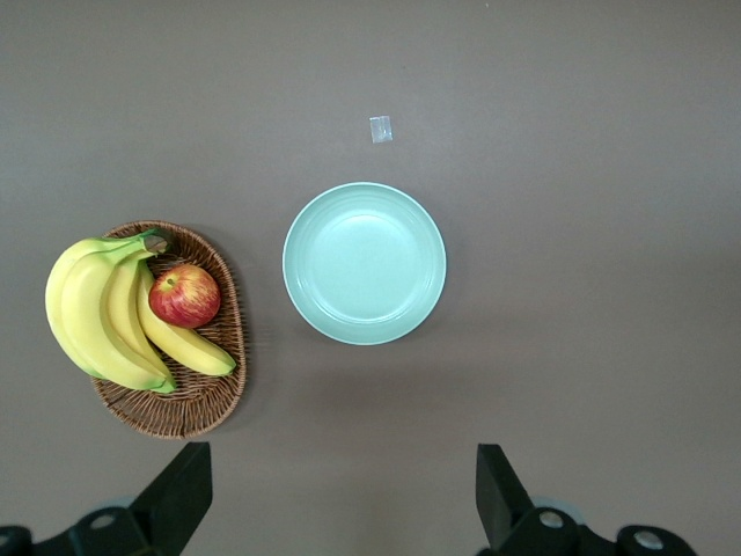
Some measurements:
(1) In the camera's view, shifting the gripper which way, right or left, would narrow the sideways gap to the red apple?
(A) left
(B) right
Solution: (A) left
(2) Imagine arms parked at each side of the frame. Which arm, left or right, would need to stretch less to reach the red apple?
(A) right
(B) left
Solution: (B) left
